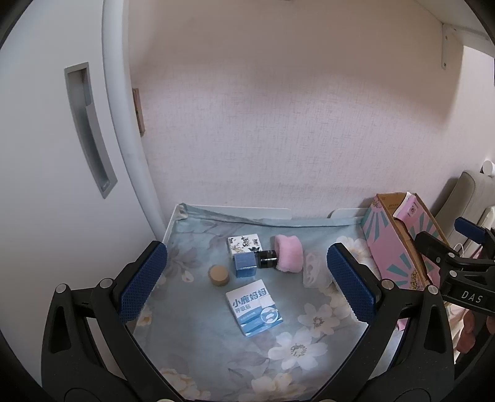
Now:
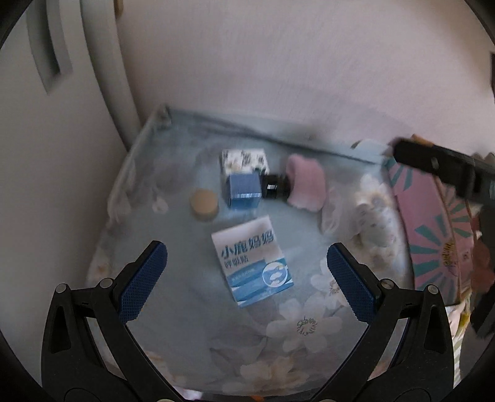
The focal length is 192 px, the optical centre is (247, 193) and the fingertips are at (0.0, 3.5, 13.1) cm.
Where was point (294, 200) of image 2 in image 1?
[280, 266]
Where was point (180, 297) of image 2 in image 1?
[205, 335]
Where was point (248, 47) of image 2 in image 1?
[237, 163]
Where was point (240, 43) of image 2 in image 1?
[232, 161]
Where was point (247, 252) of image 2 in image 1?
[249, 302]
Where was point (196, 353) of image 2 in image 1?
[217, 373]
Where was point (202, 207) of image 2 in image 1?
[217, 276]
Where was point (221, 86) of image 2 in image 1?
[222, 190]
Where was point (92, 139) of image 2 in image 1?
[134, 232]
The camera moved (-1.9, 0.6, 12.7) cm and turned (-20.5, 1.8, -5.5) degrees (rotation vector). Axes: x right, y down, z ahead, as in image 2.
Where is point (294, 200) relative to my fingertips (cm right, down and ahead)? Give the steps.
Same point in image 1: (280, 266)
Lens distortion: too large to triangulate
Estimated depth ≈ 25.0 cm
Right of the camera = (x − centre x) × depth / focal length = (294 − 247) × 25.0 / 192 = 6.1 cm
Down from the camera = (y − centre y) × depth / focal length = (200 − 193) × 25.0 / 192 = 0.9 cm
Offset = (right, down, depth) − fingertips = (6.1, 0.9, 25.0) − (0.0, 3.5, 13.1) = (6.1, -2.6, 11.9) cm
Between the fingers? no
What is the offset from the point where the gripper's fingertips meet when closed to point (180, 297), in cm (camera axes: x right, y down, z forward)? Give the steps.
Same point in image 1: (205, 335)
Lens distortion: too large to triangulate
Estimated depth ≈ 19.4 cm
Right of the camera ≈ -8.0 cm
Down from the camera ≈ 12.4 cm
Offset = (right, down, depth) − fingertips = (-8.0, 12.4, 19.4) − (0.0, 3.5, 13.1) = (-8.0, 8.9, 6.3) cm
Between the fingers? no
